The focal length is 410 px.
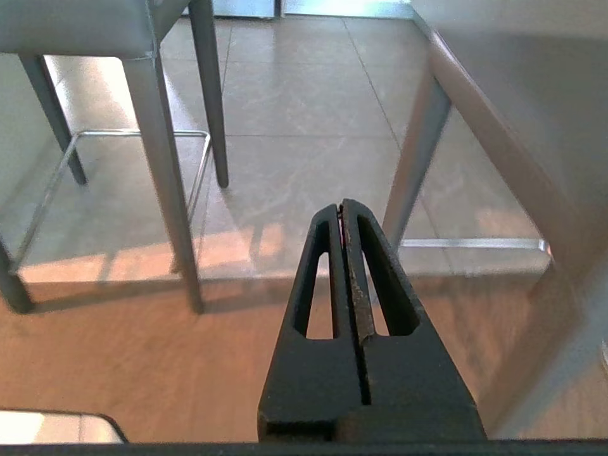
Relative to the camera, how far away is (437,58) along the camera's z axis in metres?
0.505

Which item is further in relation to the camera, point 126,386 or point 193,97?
point 193,97

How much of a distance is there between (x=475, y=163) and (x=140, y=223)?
102.5 centimetres

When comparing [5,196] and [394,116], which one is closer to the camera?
[5,196]

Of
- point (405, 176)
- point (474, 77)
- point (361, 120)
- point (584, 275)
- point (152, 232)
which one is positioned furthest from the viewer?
point (361, 120)

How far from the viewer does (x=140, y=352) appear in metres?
0.774

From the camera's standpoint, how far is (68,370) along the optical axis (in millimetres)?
740

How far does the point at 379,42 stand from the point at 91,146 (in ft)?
4.795

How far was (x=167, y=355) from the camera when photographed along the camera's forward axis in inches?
30.45

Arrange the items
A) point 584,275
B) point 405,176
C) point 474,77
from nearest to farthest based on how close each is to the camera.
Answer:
point 584,275 < point 474,77 < point 405,176

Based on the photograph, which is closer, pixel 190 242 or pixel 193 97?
pixel 190 242

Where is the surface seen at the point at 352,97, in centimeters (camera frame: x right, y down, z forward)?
(19.1, -51.2, 158.3)

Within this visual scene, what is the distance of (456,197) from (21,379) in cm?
110.6

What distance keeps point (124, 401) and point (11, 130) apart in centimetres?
79.6

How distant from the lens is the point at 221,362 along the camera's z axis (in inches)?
30.29

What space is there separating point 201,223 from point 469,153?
2.952 ft

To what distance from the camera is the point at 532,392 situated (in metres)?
0.321

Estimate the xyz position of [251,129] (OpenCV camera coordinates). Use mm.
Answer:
(-175, -333, 1372)

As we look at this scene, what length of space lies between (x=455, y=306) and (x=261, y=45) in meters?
1.550

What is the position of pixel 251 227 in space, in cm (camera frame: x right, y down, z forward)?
(-13.3, -0.1, 103.4)

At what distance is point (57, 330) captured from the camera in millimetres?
793

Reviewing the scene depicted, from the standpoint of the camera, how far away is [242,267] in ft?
3.083

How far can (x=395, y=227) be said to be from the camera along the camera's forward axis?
0.717 m
